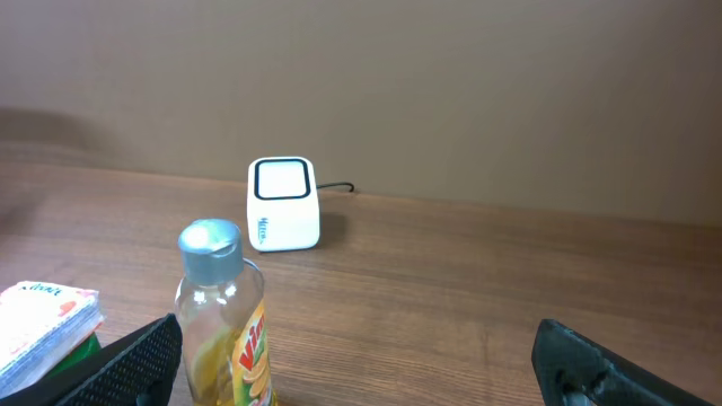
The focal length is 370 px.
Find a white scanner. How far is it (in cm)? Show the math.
Pixel: (284, 214)
Opposite edges: (247, 204), (318, 204)
Size in the image = 318 - 247 = 71 px
Real size ≈ 8.8 cm
Depth = focal length × real size / size in the image = 370 × 8.8 / 71 = 45.9 cm
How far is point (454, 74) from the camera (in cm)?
53.9
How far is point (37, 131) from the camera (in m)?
0.706
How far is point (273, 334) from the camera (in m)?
0.343
